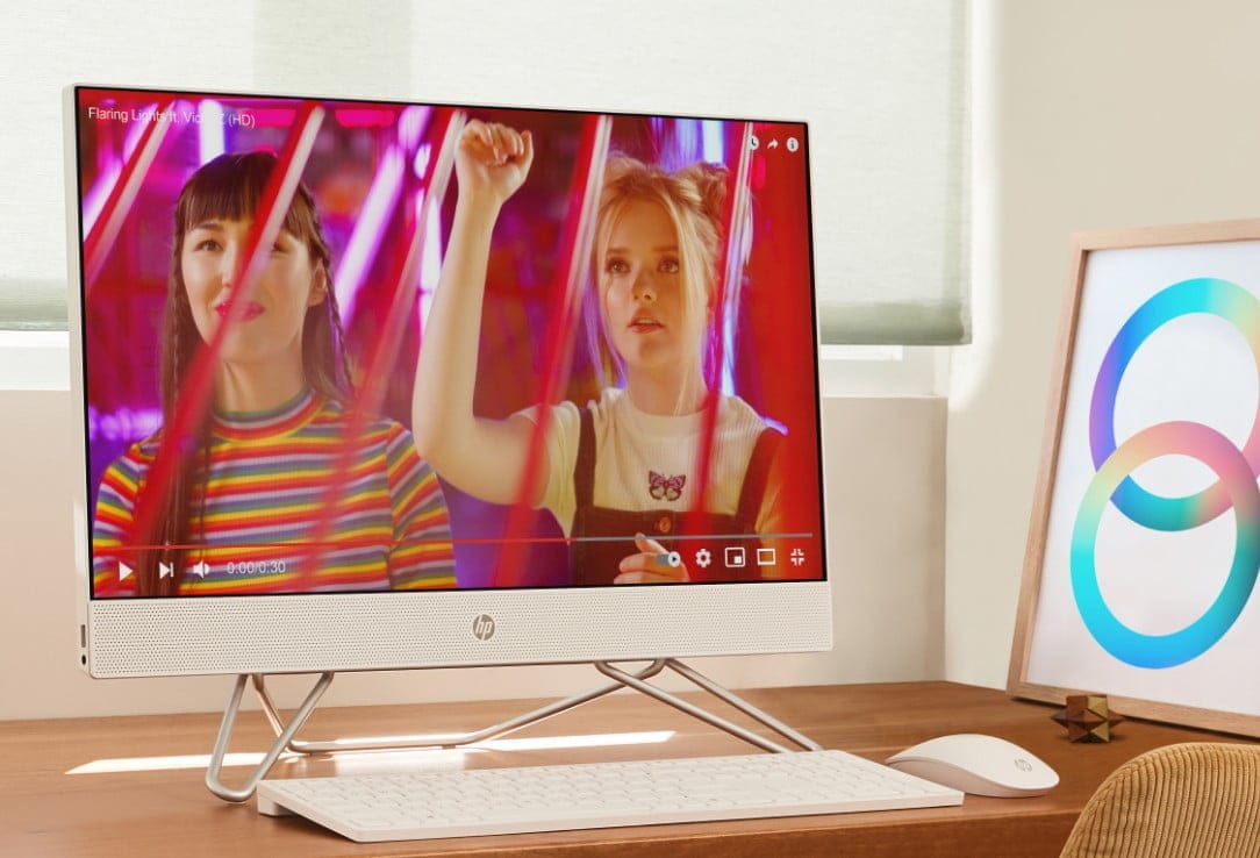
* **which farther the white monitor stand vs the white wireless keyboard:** The white monitor stand
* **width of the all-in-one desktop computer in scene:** 0.5 metres
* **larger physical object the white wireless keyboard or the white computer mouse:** The white wireless keyboard
